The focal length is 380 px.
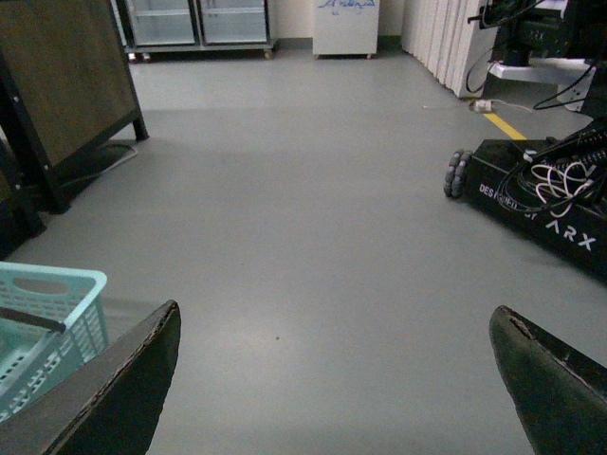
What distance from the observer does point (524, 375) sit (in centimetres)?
8.5

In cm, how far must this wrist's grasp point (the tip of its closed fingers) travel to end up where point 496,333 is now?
4.2

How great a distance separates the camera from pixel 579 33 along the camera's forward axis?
2.804ft

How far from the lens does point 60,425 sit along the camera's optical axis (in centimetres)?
6.0

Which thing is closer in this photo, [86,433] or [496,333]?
[86,433]

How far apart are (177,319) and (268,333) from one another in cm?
70.8

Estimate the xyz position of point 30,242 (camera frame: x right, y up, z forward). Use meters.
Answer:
(-0.777, -0.029, 1.064)

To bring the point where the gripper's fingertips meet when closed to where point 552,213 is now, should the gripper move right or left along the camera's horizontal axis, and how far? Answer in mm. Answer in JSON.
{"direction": "right", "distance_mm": 572}

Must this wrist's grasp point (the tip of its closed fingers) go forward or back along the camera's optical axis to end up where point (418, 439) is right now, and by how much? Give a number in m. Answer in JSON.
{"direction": "forward", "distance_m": 0.492}

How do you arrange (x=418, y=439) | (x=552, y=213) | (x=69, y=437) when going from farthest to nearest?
(x=552, y=213) → (x=418, y=439) → (x=69, y=437)

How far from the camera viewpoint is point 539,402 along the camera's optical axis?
0.081 metres

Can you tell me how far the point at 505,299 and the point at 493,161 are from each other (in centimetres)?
38.4

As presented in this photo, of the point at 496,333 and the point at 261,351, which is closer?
the point at 496,333

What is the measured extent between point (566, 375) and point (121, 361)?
0.288 feet

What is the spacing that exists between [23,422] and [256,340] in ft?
2.392

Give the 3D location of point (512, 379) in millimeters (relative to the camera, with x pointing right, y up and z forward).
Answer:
(50, -35, 90)

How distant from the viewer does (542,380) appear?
0.080 meters

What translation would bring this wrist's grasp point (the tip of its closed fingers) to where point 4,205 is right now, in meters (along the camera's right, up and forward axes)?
(-0.799, 0.093, 0.887)

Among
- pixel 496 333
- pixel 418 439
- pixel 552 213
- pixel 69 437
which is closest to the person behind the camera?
pixel 69 437

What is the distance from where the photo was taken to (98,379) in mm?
70

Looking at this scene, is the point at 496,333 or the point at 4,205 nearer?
the point at 496,333

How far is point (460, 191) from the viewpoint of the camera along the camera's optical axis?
114.9cm

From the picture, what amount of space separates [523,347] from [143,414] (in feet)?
0.281

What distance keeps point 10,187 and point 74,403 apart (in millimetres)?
1205

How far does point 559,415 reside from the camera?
7.6cm

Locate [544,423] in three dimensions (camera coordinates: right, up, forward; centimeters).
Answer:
(5.2, -4.1, 8.0)

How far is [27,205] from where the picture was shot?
3.430ft
